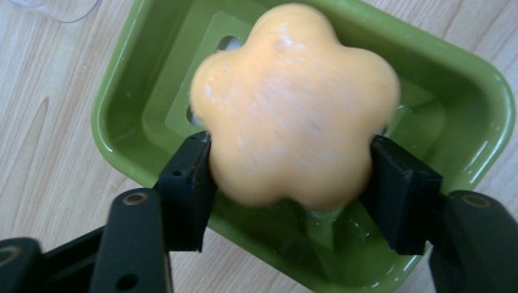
- What's the actual width across the yellow-orange flower-shaped soap bar @ (296, 103)?
A: 21.5 centimeters
B: 40.3 centimeters
C: 6.1 centimeters
D: 11.5 centimeters
- C: 6.1 centimeters
